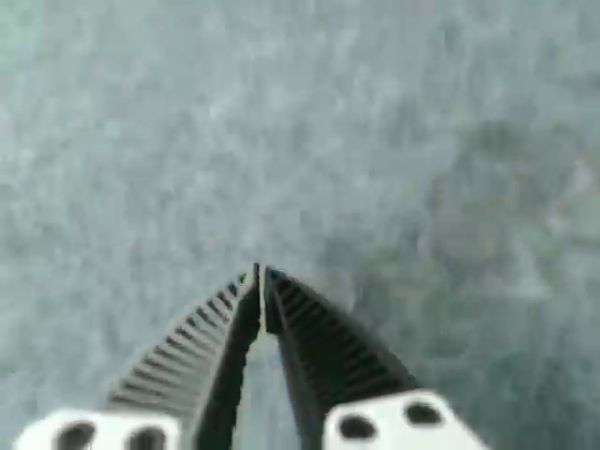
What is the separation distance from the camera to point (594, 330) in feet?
0.446

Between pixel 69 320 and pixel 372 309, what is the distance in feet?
0.373

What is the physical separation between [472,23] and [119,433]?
18.6cm

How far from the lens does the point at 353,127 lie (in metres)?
0.168

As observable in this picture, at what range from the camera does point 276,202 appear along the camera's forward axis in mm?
163

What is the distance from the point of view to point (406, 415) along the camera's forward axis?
0.073m

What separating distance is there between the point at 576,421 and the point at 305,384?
100 mm

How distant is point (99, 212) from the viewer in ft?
0.572

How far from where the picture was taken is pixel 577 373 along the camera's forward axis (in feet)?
0.436

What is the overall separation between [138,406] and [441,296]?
0.104 metres

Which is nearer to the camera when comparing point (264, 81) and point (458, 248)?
point (458, 248)

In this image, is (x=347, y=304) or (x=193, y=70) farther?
(x=193, y=70)

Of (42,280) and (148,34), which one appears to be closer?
(42,280)

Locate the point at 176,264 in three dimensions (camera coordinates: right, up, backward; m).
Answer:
(-0.043, -0.017, -0.162)

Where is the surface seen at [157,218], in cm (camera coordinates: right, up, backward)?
(-5.3, 0.1, -16.9)

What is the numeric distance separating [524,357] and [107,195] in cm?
16.4

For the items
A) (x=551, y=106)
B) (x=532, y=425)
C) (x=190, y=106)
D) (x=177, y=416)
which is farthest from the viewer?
(x=190, y=106)

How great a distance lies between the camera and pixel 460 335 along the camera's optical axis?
0.141m

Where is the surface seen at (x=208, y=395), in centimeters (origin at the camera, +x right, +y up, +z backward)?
(-1.5, -3.2, -7.9)

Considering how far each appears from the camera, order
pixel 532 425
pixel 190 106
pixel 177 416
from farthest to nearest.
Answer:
pixel 190 106 → pixel 532 425 → pixel 177 416

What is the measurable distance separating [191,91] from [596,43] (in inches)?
6.44

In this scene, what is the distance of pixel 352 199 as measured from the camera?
0.523ft

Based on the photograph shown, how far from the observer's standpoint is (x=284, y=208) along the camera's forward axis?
16.2 cm
